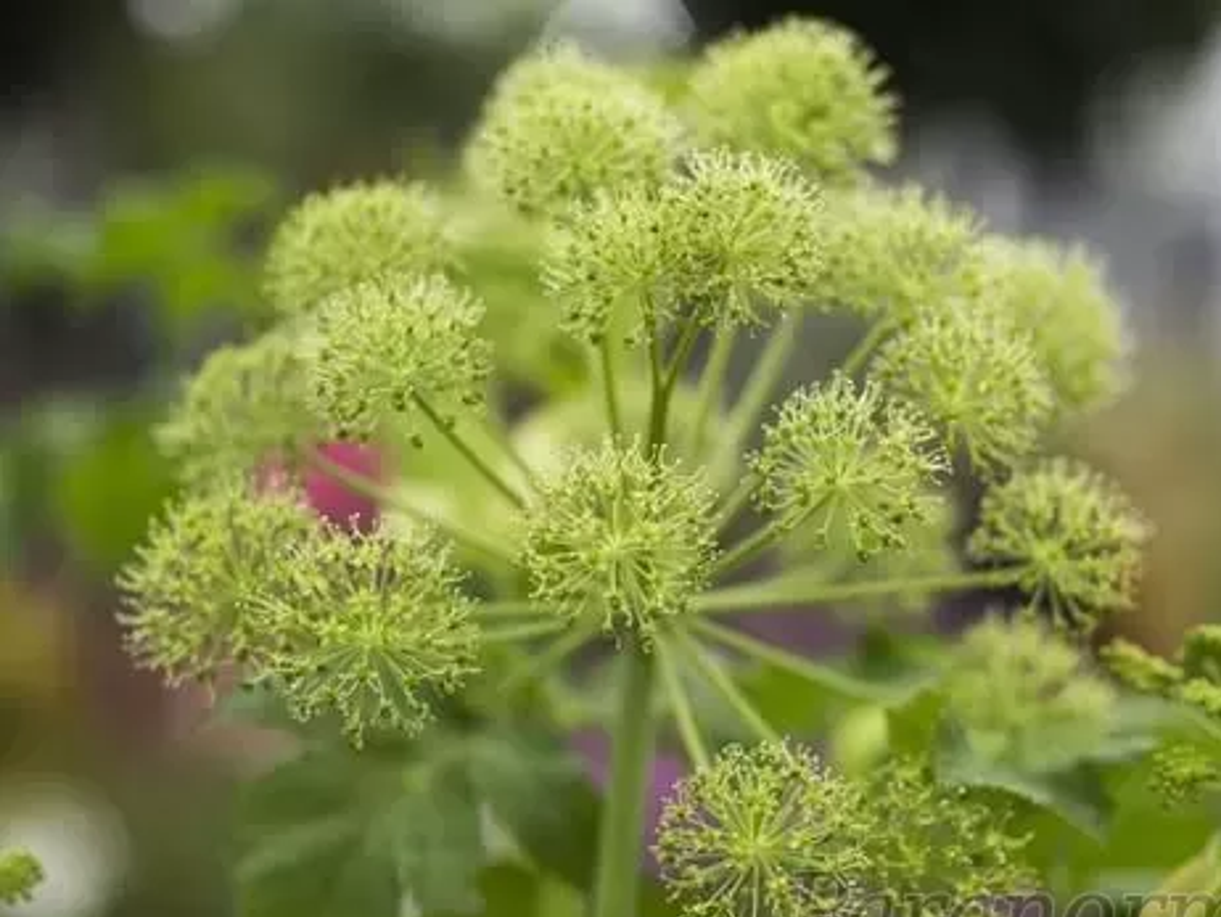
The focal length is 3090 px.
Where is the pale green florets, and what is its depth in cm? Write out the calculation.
Position in the image: (366, 627)
Opposite edges: (244, 611), (482, 643)
Span in the image = √((482 − 244)² + (643 − 611)²) = 240 px
Actual span ≈ 3.5 cm
Depth = focal length × actual span ÷ span in the image = 3090 × 3.5 ÷ 240 = 45.1 cm
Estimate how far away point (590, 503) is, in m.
0.448
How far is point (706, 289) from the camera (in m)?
0.459
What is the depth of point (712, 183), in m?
0.464
